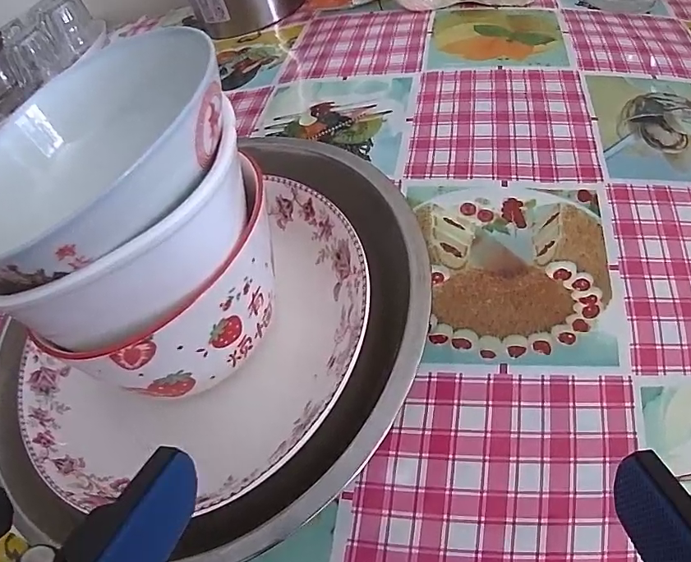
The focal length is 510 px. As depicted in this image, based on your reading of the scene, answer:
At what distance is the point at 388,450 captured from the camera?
0.213 m

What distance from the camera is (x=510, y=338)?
9.00 inches

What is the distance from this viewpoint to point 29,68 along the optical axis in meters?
0.549

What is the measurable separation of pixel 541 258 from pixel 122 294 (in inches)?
7.96

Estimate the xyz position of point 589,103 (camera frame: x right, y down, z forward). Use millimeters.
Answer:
(168, -127, 310)

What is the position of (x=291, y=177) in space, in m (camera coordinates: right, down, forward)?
(-0.028, -0.053, 0.253)

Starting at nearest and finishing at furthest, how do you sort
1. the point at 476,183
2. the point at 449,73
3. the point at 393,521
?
the point at 393,521 < the point at 476,183 < the point at 449,73

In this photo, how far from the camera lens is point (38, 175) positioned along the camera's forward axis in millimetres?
174

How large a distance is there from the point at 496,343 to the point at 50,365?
0.224 m

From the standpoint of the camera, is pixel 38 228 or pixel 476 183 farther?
pixel 476 183

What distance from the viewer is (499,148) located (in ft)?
1.000

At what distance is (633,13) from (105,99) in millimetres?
458

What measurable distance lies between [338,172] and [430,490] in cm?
15.3

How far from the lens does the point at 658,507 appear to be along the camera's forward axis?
7.6cm

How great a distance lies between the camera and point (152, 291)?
14.7 cm

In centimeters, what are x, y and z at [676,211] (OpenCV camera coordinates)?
(18.9, -4.3, 24.4)

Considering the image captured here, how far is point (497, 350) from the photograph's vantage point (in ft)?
0.747

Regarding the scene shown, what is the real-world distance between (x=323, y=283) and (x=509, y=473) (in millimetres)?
117

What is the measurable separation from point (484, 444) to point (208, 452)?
11.6 centimetres

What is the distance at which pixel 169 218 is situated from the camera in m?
0.135

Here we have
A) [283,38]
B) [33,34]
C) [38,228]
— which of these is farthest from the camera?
[33,34]

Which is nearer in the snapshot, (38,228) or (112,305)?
(112,305)

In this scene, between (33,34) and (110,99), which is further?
(33,34)
